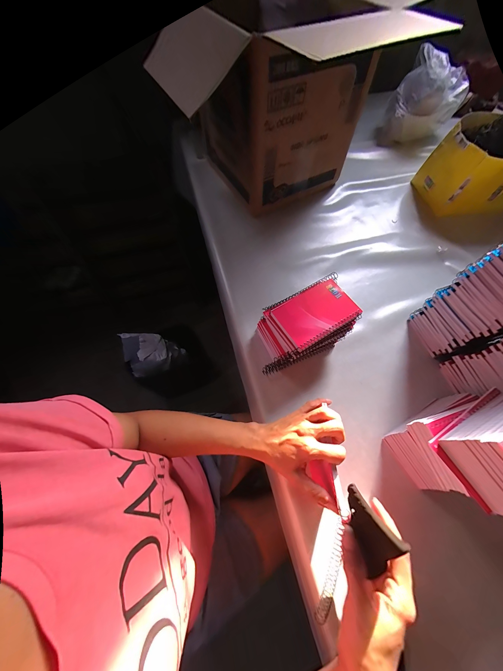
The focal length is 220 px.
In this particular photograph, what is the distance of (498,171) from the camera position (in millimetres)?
488

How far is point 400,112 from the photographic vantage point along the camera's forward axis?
2.153 ft

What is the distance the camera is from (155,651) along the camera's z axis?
183mm

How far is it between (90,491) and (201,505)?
0.276 meters

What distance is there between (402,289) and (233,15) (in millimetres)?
664

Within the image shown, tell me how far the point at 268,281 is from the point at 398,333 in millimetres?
329

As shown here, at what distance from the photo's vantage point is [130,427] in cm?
31.6

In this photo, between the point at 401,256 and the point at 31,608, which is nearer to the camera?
the point at 31,608

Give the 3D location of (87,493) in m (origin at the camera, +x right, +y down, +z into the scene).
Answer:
(-0.140, 0.135, 0.192)

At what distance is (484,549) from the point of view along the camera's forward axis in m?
0.315

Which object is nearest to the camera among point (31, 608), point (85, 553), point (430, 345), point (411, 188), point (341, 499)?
point (31, 608)

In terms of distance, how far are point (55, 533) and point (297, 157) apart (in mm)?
684

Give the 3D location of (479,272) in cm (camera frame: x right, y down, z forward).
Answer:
(32.5, -9.0, 32.0)

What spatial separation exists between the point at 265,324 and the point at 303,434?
0.189 m

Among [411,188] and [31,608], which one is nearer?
[31,608]

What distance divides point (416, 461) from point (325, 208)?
0.598m

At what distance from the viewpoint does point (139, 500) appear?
222mm

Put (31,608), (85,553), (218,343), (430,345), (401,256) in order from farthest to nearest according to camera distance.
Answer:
(218,343), (401,256), (430,345), (85,553), (31,608)

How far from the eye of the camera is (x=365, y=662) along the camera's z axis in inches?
7.47

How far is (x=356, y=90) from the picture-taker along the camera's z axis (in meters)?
0.451

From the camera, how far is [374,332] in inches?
17.84

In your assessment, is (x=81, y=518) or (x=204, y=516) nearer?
(x=81, y=518)

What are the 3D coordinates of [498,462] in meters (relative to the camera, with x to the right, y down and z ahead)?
(0.229, 0.118, 0.209)
